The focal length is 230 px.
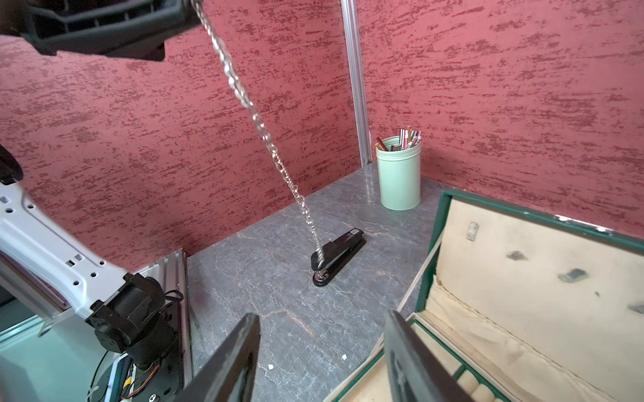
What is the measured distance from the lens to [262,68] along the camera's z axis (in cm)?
64.9

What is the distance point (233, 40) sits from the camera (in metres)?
0.593

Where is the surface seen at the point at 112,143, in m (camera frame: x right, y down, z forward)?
(-0.489, -0.118, 0.535)

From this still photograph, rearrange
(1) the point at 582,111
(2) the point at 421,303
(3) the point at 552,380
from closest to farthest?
(3) the point at 552,380, (2) the point at 421,303, (1) the point at 582,111

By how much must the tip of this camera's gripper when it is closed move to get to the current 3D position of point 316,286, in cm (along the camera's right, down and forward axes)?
(-0.3, 12.1, 36.6)

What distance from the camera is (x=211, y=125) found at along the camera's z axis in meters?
0.626

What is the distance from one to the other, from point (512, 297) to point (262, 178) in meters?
0.664

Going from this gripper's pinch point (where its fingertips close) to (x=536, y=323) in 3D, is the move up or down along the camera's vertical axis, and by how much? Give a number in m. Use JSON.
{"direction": "down", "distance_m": 0.069}

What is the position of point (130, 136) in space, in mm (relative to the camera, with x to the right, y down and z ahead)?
(-456, -137, 548)

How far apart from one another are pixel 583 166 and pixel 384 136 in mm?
503

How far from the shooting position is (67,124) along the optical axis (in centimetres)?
48.8

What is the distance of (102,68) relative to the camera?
19.20 inches

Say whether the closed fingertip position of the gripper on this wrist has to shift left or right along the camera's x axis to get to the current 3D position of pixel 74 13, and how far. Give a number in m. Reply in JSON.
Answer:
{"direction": "left", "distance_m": 0.114}

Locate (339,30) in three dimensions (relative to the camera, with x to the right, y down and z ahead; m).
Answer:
(0.072, -0.504, 0.733)

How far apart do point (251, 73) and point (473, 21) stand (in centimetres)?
54.2

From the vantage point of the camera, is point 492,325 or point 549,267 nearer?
point 549,267

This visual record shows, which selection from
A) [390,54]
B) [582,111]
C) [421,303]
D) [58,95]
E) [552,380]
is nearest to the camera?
[552,380]

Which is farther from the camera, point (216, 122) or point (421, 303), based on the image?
point (216, 122)

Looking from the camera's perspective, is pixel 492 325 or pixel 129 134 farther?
pixel 129 134

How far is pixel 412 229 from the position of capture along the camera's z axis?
0.531 meters

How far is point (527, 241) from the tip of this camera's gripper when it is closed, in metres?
0.247

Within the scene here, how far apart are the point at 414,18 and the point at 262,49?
0.407 meters

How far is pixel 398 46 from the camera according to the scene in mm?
636

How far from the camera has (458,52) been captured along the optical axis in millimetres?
517

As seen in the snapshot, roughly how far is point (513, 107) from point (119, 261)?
40.31 inches

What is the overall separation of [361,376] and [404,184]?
408 mm

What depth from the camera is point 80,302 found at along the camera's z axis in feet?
0.983
